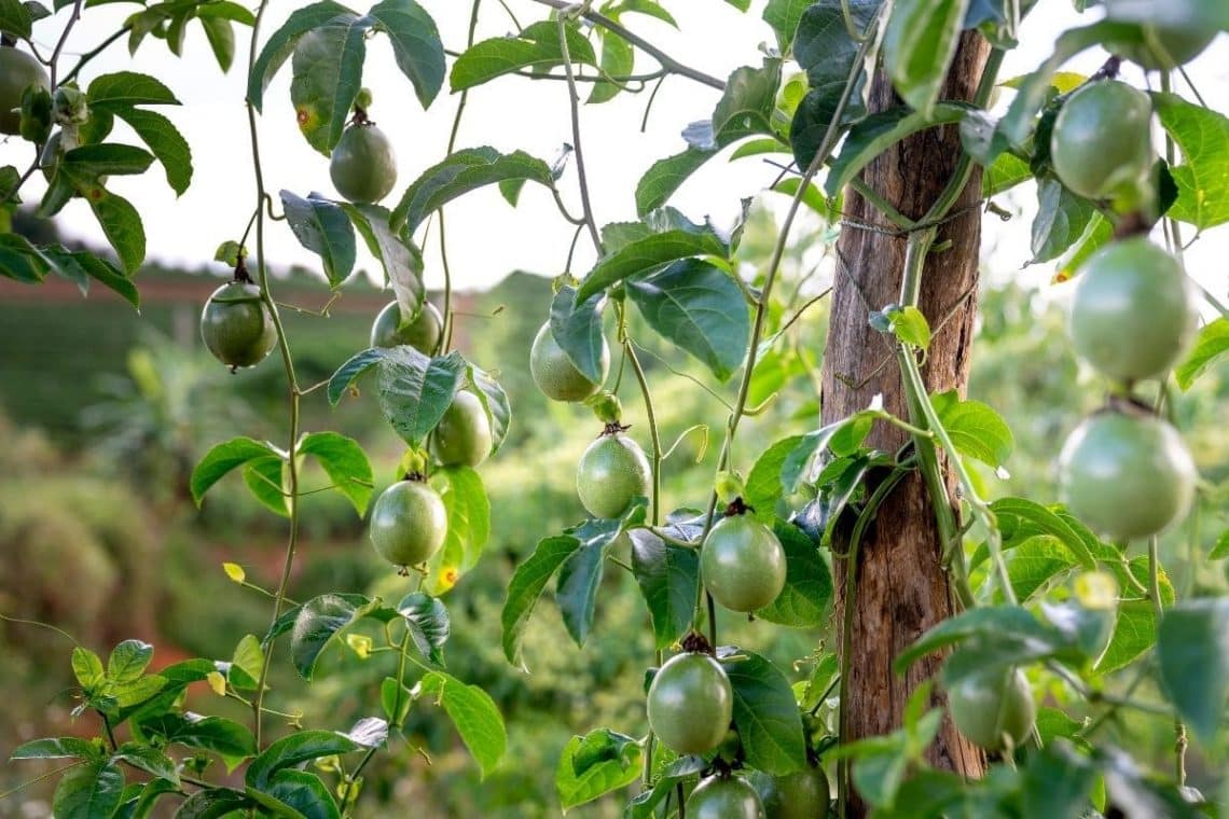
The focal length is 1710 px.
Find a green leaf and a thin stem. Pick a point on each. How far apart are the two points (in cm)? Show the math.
Green leaf: pixel (465, 181), depth: about 106.0 cm
Thin stem: pixel (576, 135), depth: about 105.6 cm
Gap in the image plane: about 7.4 cm
Depth gap = 106.0 - 105.6 = 0.4 cm
Straight-line distance = sqrt(gap in the image plane^2 + depth gap^2) = sqrt(7.4^2 + 0.4^2) = 7.4 cm
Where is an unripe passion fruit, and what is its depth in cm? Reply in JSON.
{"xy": [1133, 310], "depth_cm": 70.3}
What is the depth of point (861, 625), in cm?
105.3
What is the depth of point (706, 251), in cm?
93.4
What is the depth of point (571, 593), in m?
0.941
